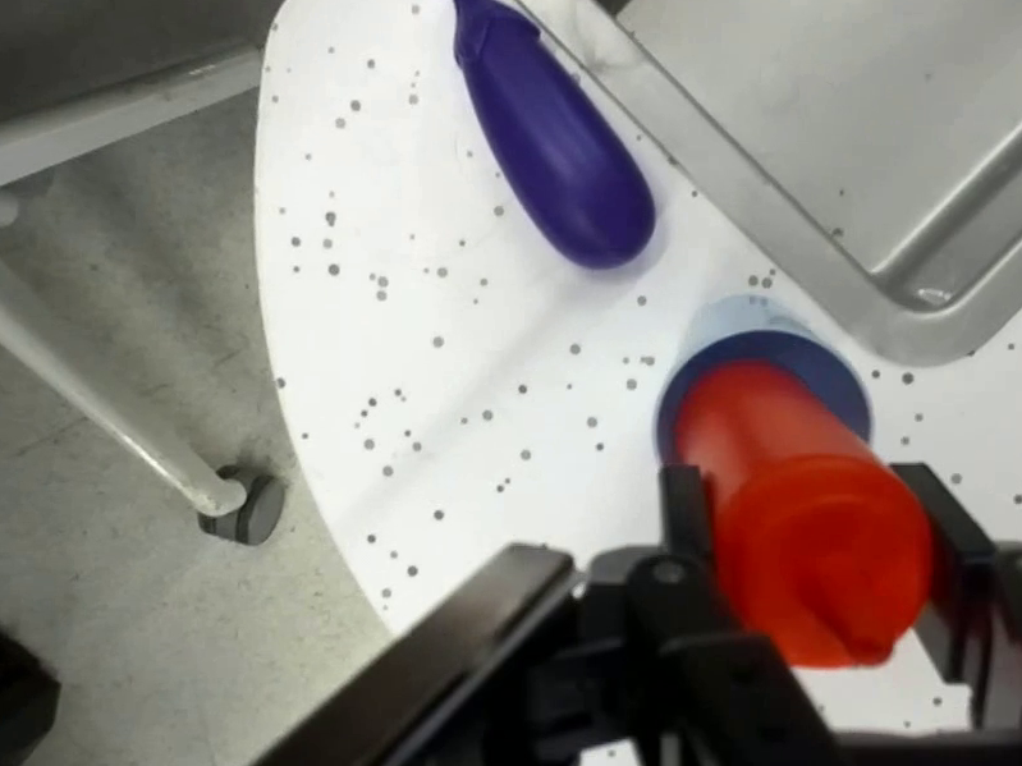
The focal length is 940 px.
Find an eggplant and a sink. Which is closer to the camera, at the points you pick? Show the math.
Eggplant: at (559, 147), depth ≈ 23.8 cm
Sink: at (916, 115), depth ≈ 31.6 cm
Depths: 23.8 < 31.6
Answer: eggplant
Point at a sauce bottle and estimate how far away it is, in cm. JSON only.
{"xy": [809, 510], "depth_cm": 13.9}
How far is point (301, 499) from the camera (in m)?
0.842
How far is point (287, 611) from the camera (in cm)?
86.1
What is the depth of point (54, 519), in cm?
85.4
